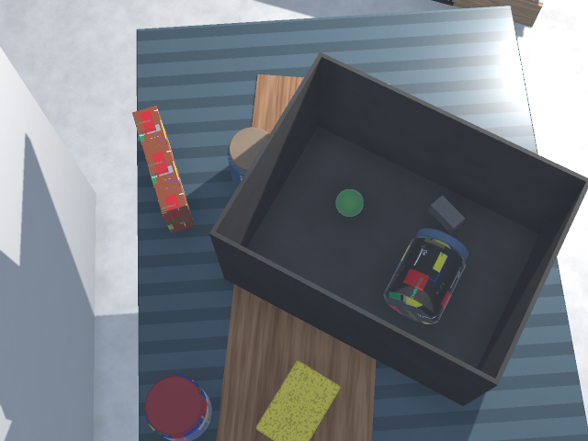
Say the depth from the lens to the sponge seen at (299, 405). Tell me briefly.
Roughly 3.8ft from the viewpoint.
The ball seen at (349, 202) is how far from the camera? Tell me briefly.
Approximately 4.1ft.
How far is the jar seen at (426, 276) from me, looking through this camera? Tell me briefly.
I'd estimate 3.8ft.
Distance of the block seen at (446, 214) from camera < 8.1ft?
Yes.
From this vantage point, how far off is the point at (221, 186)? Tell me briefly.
The point at (221, 186) sits about 4.3ft away.
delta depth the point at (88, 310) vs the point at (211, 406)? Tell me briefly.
2.5ft, approximately.
